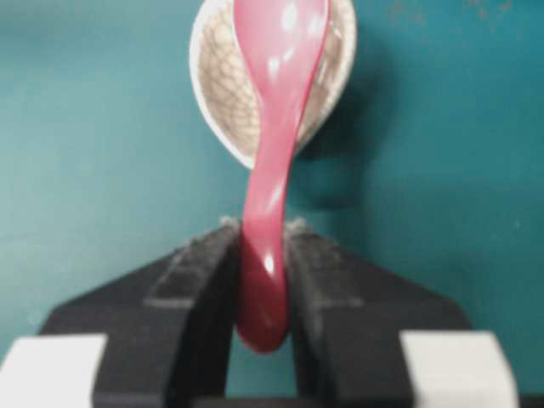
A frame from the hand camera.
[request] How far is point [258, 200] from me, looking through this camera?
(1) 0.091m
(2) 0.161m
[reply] 2
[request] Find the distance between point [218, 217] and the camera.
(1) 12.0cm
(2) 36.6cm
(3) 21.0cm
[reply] 3
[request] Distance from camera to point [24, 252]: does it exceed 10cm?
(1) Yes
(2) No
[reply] 1
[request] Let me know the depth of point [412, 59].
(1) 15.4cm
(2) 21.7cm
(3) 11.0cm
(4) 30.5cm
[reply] 2
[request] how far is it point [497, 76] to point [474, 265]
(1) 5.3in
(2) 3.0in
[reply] 2
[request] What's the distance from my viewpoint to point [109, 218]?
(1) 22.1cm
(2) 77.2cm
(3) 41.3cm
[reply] 1
